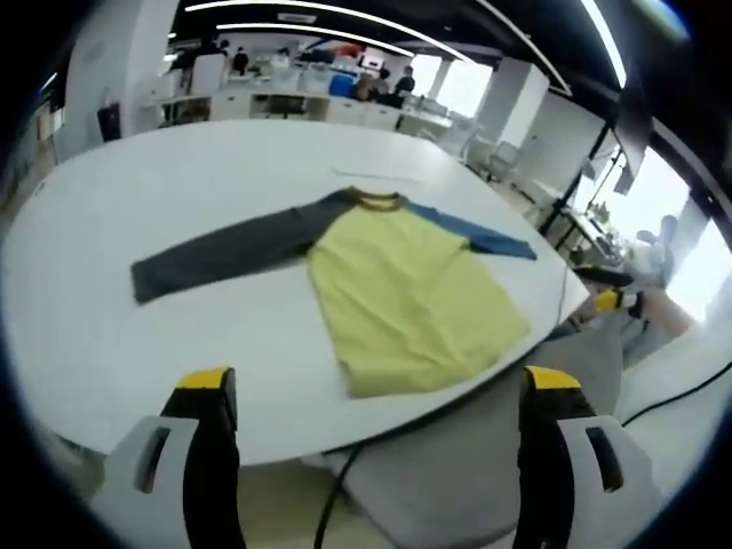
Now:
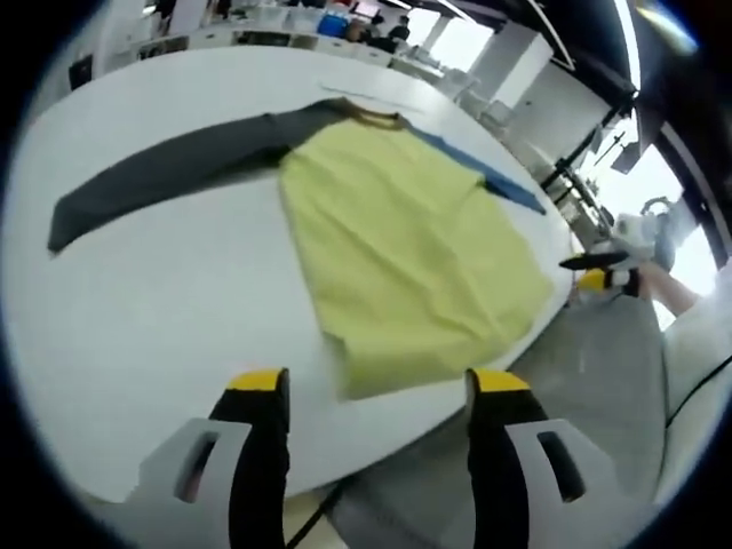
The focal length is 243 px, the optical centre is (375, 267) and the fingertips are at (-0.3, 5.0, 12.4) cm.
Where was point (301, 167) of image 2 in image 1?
[322, 256]
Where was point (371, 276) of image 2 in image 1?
[367, 328]
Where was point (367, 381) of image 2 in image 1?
[362, 388]
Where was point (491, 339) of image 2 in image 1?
[453, 368]
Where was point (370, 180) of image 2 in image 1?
[371, 260]
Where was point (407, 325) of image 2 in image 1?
[389, 357]
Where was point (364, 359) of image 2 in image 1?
[360, 375]
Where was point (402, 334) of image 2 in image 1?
[385, 362]
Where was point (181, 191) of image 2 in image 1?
[235, 274]
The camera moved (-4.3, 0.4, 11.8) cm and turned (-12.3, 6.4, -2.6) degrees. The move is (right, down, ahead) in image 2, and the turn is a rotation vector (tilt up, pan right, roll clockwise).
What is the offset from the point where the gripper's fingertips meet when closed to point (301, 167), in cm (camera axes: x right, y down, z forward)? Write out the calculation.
In image 1: (322, 256)
Lens distortion: too large to triangulate
Estimated depth ≈ 22.2 cm
Right of the camera ≈ -7.5 cm
Down from the camera ≈ -10.1 cm
From the fingertips = (right, down, depth) - fingertips = (-7.5, -10.1, 22.2) - (-0.3, 5.0, 12.4) = (-7.2, -15.1, 9.8) cm
Would the fingertips close on that exact spot? no
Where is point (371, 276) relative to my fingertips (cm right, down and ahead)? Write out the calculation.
In image 1: (367, 328)
Lens distortion: small
Without the rotation = (367, 328) rotated by (12.3, -6.4, 2.6) degrees = (339, 274)
Disparity in x = 339 - 371 = -32 px
Pixels from centre = 339 - 375 = -36 px
Depth = (focal length * move right - pixels from centre * move ahead) / disparity = (243 * (-4.3) - (-36) * 11.8) / (-32) = (-1044.9 - (-424.8)) / (-32) = -620.1 / (-32) = 19.4 cm
Right of the camera = (x - centre x) * depth / focal length = (371 - 375) * 19.4 / 243 = -0.3 cm
Down from the camera = (y - centre y) * depth / focal length = (276 - 267) * 19.4 / 243 = 0.7 cm
From the fingertips = (right, down, depth) - fingertips = (-0.3, 0.7, 19.4) - (-0.3, 5.0, 12.4) = (0.0, -4.3, 7.0) cm
Would the fingertips close on that exact spot? no
